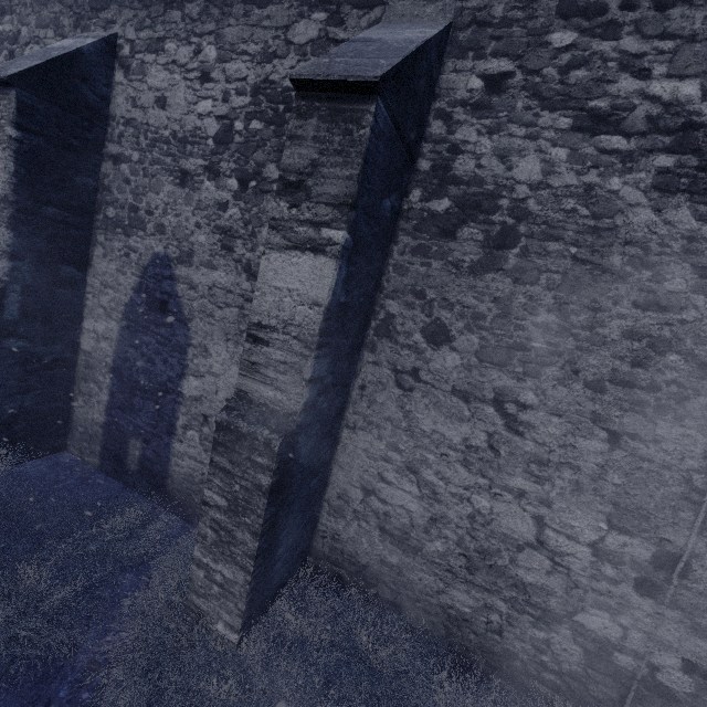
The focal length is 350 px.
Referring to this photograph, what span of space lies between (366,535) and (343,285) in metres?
2.67

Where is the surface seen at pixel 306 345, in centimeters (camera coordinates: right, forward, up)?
(-35, 263, 6)

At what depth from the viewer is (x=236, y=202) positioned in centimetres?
406

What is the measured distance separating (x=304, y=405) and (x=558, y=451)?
2209 millimetres

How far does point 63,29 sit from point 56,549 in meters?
6.67

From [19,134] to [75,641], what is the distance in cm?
524

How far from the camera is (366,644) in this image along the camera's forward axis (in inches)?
129

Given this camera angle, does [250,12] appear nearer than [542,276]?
No

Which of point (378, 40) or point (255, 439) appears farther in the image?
point (378, 40)

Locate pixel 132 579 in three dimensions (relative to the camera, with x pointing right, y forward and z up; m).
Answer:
(-2.33, 3.72, -2.38)

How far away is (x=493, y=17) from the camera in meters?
2.99

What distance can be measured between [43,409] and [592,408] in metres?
6.80

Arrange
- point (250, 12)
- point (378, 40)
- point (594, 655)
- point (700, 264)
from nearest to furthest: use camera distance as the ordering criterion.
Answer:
point (700, 264) → point (378, 40) → point (594, 655) → point (250, 12)

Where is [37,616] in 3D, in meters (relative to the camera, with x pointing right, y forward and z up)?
(-2.61, 2.92, -2.17)

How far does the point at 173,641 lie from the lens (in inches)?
120

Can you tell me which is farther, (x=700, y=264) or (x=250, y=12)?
(x=250, y=12)

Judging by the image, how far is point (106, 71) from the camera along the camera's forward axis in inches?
179

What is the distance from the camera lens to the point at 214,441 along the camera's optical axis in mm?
2834

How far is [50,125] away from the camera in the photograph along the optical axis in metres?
4.21

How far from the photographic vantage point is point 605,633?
301cm

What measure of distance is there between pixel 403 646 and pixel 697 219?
4.40m

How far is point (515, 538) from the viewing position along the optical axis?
3.22m

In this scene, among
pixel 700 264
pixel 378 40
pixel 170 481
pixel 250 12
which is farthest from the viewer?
pixel 170 481
